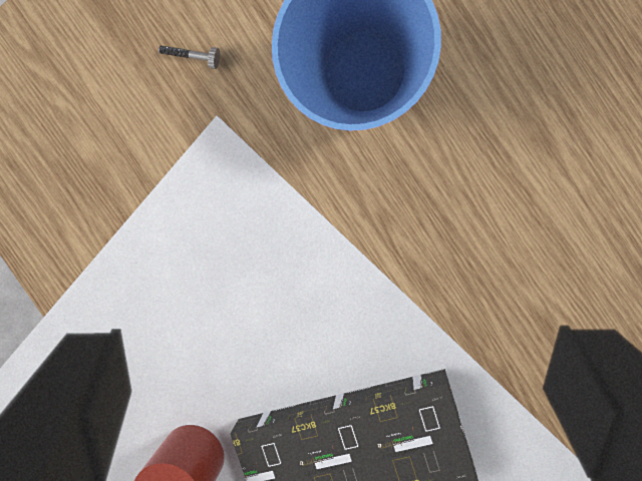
Input: the camera and the cylinder at [186, 457] less than 62 cm apart?
(a) No
(b) Yes
Output: b
Input: Need depth of the bolt at [194, 54] from the camera.
(a) 66.1 cm
(b) 104.1 cm
(c) 41.9 cm
Output: c
Input: what is distance of the cup at [355, 58] to the camera
(a) 41.4 cm
(b) 20.1 cm
(c) 9.8 cm
(d) 4.8 cm
Output: a
Input: Now determine: the spot at pixel [88, 448] or the spot at pixel [360, 89], which is farther from the camera?
(a) the spot at pixel [360, 89]
(b) the spot at pixel [88, 448]
Output: a
Input: Guess how far the box at [361, 436] is from the lens.
(a) 42.8 cm
(b) 19.7 cm
(c) 9.1 cm
Output: a
